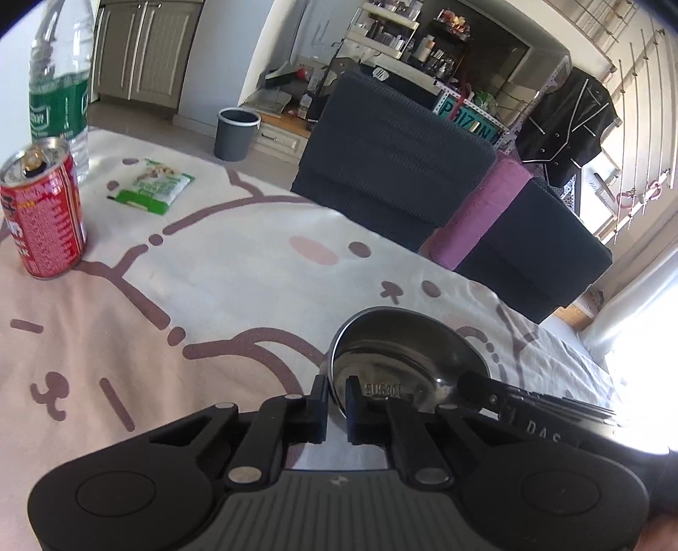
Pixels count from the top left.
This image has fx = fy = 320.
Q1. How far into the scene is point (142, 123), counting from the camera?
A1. 148.9cm

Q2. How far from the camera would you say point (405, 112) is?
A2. 53.5cm

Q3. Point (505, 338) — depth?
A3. 34.1cm

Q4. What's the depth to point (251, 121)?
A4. 151.6cm

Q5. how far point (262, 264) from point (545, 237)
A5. 79.9cm

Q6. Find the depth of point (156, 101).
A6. 154.1cm

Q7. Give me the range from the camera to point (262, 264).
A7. 26.2cm

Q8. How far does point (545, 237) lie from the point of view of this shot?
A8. 71.9cm

